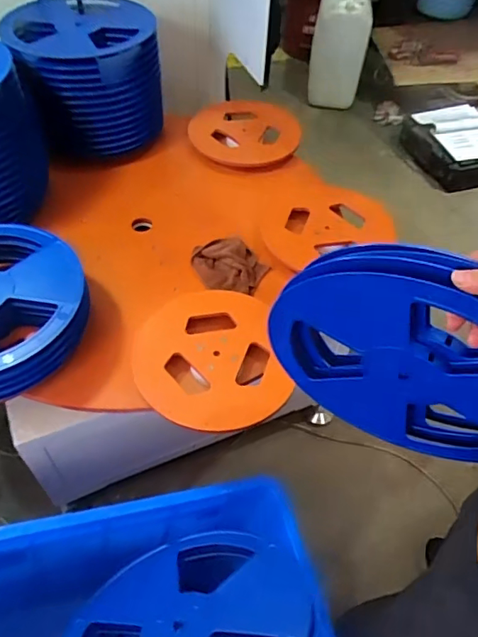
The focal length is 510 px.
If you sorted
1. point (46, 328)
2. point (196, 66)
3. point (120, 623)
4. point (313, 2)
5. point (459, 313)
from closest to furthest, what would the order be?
point (459, 313)
point (120, 623)
point (46, 328)
point (196, 66)
point (313, 2)

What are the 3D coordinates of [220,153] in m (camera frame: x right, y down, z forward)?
(-0.043, -0.393, 1.231)

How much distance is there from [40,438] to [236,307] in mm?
412

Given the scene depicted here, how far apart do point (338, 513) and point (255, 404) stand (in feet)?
1.83

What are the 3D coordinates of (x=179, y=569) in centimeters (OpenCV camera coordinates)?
(-8.5, 35.8, 73.0)

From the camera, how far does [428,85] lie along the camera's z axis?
2.30 meters

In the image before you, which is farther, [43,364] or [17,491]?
[17,491]

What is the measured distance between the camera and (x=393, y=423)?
64.4 centimetres

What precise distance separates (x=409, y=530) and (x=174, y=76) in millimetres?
1402

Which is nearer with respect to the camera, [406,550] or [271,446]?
[406,550]

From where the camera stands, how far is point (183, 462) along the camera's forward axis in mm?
1254

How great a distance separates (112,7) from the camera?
1237 mm

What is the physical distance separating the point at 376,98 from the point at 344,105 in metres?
0.15

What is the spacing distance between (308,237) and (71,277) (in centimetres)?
47.0

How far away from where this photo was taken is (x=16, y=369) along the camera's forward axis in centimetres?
76.8

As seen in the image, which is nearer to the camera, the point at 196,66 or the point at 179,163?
the point at 179,163

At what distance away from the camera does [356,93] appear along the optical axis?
2443 millimetres

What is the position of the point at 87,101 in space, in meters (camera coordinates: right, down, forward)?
(-0.331, -0.473, 1.127)

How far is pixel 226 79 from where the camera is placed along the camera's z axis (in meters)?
1.53

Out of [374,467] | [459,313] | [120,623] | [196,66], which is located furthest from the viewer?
[196,66]

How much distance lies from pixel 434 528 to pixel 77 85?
4.119ft

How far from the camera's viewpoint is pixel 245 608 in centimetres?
62.2

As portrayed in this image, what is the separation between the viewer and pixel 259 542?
28.47 inches
